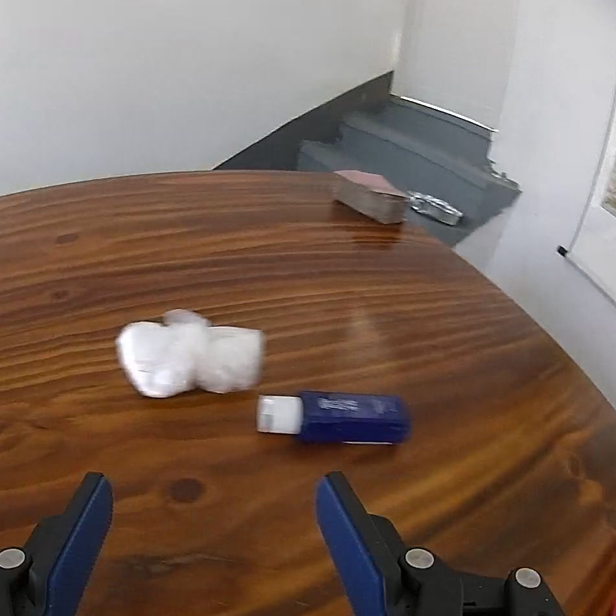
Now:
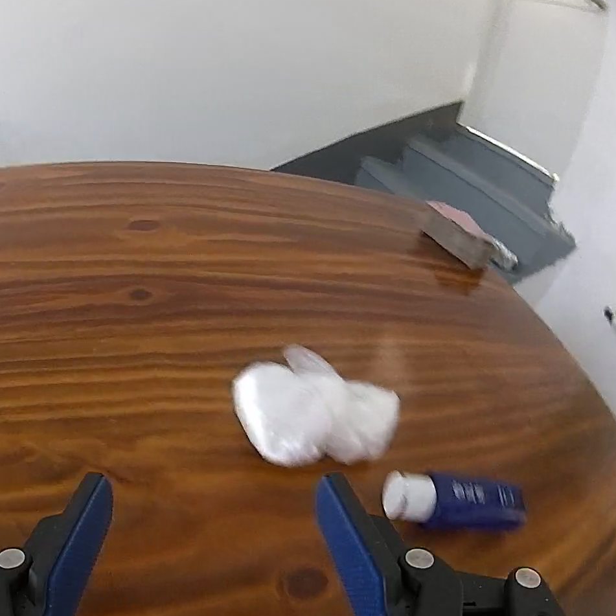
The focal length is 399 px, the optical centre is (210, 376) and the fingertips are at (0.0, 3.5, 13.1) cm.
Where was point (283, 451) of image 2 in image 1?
[157, 387]
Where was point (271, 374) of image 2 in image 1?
[143, 329]
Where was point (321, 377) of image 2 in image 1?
[185, 326]
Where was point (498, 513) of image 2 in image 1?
[372, 420]
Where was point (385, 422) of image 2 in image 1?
[249, 354]
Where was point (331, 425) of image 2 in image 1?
[194, 362]
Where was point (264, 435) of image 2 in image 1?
[142, 377]
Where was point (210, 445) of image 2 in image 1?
[109, 394]
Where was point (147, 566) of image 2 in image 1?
[55, 486]
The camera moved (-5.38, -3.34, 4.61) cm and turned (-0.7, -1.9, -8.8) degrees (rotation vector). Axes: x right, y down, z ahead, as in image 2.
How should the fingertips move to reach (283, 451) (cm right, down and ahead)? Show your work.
Match in image 1: (157, 387)
Lens distortion: small
Without the rotation = (157, 387) rotated by (0.7, 1.9, 8.8) degrees = (170, 375)
Disparity in x = 170 - 283 = -113 px
Pixels from centre = 170 - 210 = -40 px
Depth = (focal length * move right - pixels from centre * move ahead) / disparity = (399 * (-5.38) - (-40) * 4.61) / (-113) = (-2146.62 - (-184.4)) / (-113) = -1962.22 / (-113) = 17.4 cm
Right of the camera = (x - centre x) * depth / focal length = (283 - 210) * 17.4 / 399 = 3.2 cm
Down from the camera = (y - centre y) * depth / focal length = (451 - 376) * 17.4 / 399 = 3.3 cm
Offset = (right, down, depth) - fingertips = (3.2, 3.3, 17.4) - (0.0, 3.5, 13.1) = (3.2, -0.2, 4.3) cm
Between the fingers? no
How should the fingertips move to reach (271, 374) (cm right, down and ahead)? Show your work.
Match in image 1: (143, 329)
Lens distortion: small
Without the rotation = (143, 329) rotated by (0.7, 1.9, 8.8) degrees = (165, 316)
Disparity in x = 165 - 271 = -106 px
Pixels from centre = 165 - 210 = -45 px
Depth = (focal length * move right - pixels from centre * move ahead) / disparity = (399 * (-5.38) - (-45) * 4.61) / (-106) = (-2146.62 - (-207.45)) / (-106) = -1939.17 / (-106) = 18.3 cm
Right of the camera = (x - centre x) * depth / focal length = (271 - 210) * 18.3 / 399 = 2.8 cm
Down from the camera = (y - centre y) * depth / focal length = (374 - 376) * 18.3 / 399 = -0.1 cm
Offset = (right, down, depth) - fingertips = (2.8, -0.1, 18.3) - (0.0, 3.5, 13.1) = (2.8, -3.6, 5.2) cm
Between the fingers? no
